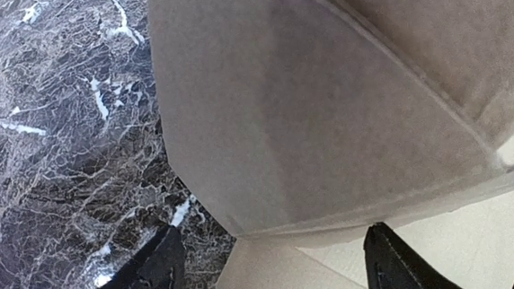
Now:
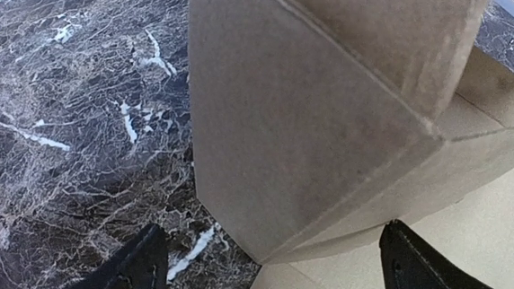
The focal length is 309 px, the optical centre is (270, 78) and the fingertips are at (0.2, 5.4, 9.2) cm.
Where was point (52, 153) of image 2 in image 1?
[30, 139]
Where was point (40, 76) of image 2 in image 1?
[12, 62]
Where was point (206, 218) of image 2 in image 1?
[181, 191]
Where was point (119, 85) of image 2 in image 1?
[88, 61]
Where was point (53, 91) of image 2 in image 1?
[25, 76]
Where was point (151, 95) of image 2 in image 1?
[120, 67]
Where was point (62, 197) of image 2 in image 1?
[43, 183]
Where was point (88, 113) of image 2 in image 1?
[60, 94]
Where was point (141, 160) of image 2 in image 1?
[114, 136]
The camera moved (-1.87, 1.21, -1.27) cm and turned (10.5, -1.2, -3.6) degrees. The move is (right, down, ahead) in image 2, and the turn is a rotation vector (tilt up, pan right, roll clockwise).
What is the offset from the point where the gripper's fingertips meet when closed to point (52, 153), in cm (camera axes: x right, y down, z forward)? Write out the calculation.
Match in image 1: (30, 139)
Lens distortion: too large to triangulate
Depth ≈ 19.3 cm
Right of the camera ≈ -16.9 cm
Down from the camera ≈ 5.8 cm
Offset = (right, down, depth) - fingertips = (-16.9, 5.8, 19.3) - (0.2, 5.4, 9.2) = (-17.1, 0.4, 10.1) cm
Between the fingers? no
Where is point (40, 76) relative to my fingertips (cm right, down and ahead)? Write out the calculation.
Match in image 1: (12, 62)
Lens distortion: too large to triangulate
Depth ≈ 23.4 cm
Right of the camera ≈ -21.5 cm
Down from the camera ≈ -0.2 cm
Offset = (right, down, depth) - fingertips = (-21.5, -0.2, 23.4) - (0.2, 5.4, 9.2) = (-21.7, -5.6, 14.2) cm
Between the fingers? no
